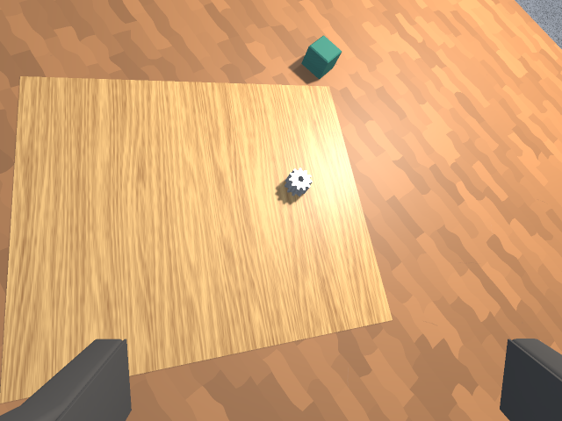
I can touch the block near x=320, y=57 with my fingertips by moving 0.043 m to the right, 0.175 m up and 0.357 m forward.
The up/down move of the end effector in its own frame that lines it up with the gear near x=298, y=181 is 0.030 m up.
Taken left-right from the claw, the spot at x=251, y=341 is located 0.034 m to the left.
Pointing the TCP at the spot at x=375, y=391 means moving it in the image down.
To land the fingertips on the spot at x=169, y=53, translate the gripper 0.134 m to the left, 0.174 m up and 0.339 m forward.
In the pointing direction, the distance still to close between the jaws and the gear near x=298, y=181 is 0.279 m.
